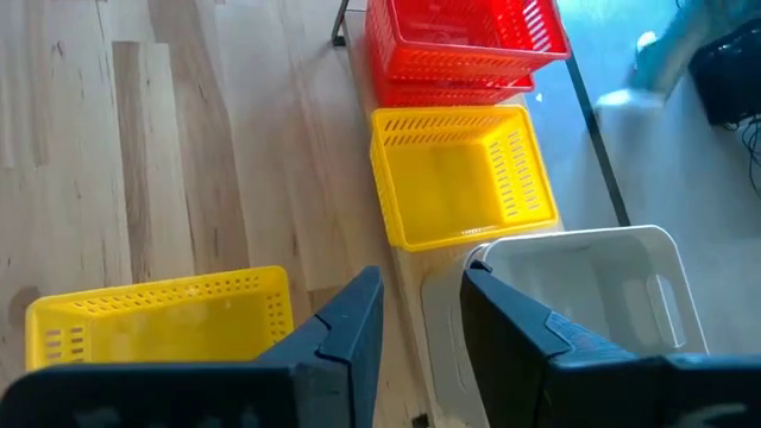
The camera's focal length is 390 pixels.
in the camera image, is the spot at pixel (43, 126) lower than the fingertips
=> No.
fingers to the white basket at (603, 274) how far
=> 34.2 centimetres.
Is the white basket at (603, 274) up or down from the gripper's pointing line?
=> Down.
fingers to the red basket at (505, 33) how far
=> 43.0 centimetres.
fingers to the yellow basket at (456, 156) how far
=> 34.4 centimetres.
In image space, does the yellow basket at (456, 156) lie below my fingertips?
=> No.
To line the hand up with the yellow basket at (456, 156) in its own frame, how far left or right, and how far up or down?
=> Right: 6.6 centimetres and down: 3.5 centimetres.
